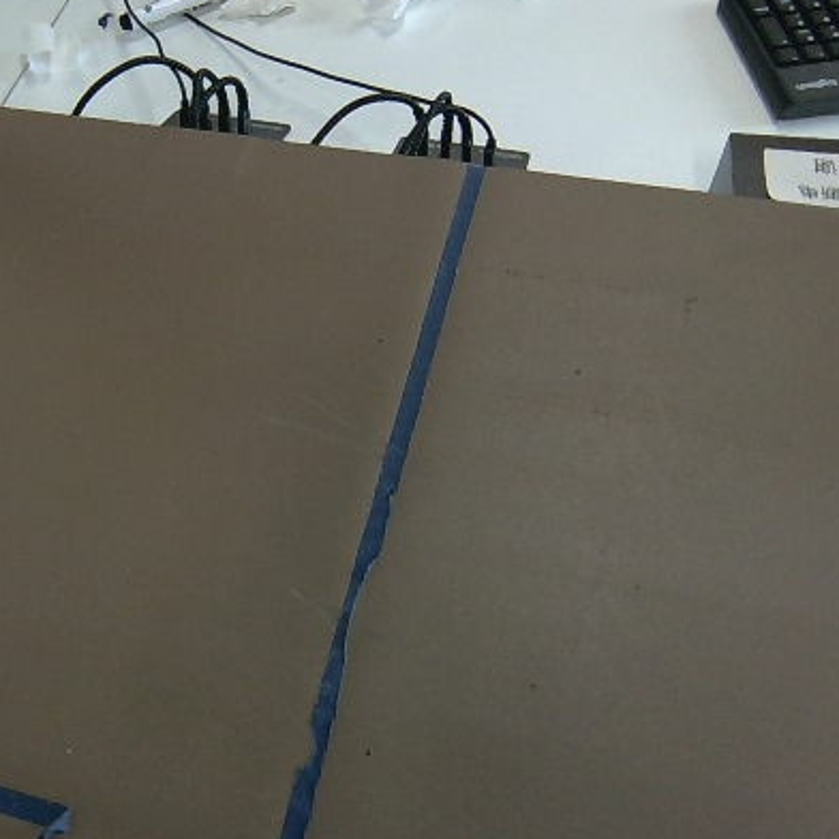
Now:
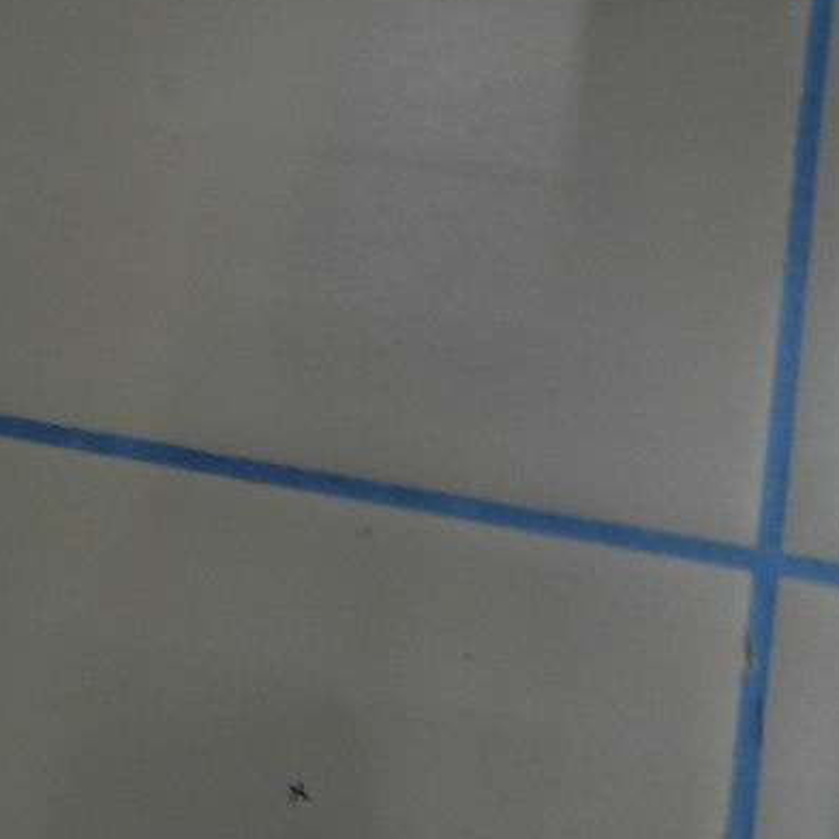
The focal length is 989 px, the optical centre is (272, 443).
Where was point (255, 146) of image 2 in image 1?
[741, 616]
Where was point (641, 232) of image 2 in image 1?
out of view
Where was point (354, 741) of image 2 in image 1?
out of view
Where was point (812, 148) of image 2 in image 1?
out of view
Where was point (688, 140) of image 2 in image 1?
out of view
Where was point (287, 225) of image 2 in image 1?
[796, 712]
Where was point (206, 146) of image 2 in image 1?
[684, 612]
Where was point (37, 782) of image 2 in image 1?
out of view
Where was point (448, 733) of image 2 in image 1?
out of view
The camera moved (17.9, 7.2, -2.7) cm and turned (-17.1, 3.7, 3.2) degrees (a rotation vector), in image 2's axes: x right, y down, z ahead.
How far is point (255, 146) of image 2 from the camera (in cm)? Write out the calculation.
Same point in image 1: (741, 616)
Lens distortion: small
Corrected for the turn = (741, 616) rotated by (17.1, -3.7, -3.2) degrees = (664, 294)
Parallax in x = 664 - 255 = 409 px
Pixels from centre = 664 - 272 = 392 px
Depth = (focal length * move right - pixels from centre * move ahead) / parallax = (989 * 17.9 - 392 * (-2.7)) / 409 = (17703.1 - (-1058.4)) / 409 = 18761.5 / 409 = 45.9 cm
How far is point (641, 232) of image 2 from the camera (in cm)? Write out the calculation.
Same point in image 1: out of view, so can't triangulate
Depth ≈ 43.5 cm
